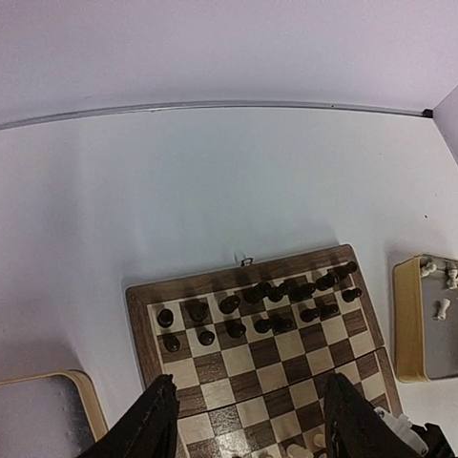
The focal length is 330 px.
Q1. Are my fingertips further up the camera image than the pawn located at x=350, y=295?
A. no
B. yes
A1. A

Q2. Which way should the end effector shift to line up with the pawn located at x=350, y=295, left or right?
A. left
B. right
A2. B

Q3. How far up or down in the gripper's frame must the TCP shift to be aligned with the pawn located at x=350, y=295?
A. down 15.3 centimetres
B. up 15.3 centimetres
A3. A

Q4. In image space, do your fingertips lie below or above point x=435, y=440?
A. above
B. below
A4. A

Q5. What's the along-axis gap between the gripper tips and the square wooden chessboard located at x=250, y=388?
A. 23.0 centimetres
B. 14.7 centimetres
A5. B

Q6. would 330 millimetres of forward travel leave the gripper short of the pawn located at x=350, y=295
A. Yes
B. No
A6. B

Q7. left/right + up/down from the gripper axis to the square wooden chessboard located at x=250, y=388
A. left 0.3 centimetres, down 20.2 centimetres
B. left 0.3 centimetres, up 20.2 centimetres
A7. A

